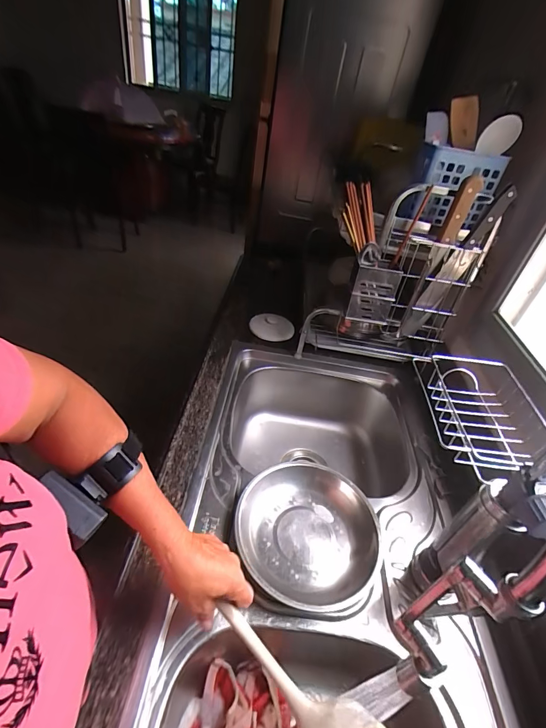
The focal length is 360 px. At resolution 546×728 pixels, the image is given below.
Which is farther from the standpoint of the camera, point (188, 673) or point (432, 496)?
point (432, 496)

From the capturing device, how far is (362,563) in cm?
49.4

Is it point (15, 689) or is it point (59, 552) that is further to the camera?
point (59, 552)

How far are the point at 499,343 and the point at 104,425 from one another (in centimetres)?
69.7

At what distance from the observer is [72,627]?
277mm

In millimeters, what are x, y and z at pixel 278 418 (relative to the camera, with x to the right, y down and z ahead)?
(15, 139, 903)

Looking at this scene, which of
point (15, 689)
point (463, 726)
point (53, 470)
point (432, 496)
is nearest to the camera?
point (15, 689)

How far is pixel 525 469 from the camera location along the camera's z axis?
0.355 meters

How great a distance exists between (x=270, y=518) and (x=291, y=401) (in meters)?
0.504

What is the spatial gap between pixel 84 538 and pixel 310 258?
1.161 meters

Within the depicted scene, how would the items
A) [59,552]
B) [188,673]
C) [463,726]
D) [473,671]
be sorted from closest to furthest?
1. [59,552]
2. [463,726]
3. [473,671]
4. [188,673]

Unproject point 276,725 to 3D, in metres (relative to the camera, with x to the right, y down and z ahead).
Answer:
(0.005, 0.474, 0.467)

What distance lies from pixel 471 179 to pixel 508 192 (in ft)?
0.189

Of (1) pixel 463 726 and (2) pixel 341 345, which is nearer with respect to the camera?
(1) pixel 463 726

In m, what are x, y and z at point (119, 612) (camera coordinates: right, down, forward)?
(-0.179, 0.290, 0.416)

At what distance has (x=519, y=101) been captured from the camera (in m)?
0.597

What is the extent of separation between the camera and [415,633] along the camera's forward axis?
0.911 feet

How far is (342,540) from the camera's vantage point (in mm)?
538

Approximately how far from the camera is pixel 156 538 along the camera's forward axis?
0.346 metres

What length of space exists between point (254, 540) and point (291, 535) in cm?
5.6

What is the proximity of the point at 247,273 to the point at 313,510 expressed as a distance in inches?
34.96

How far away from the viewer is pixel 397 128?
92.2 cm

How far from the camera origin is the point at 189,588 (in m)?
0.343
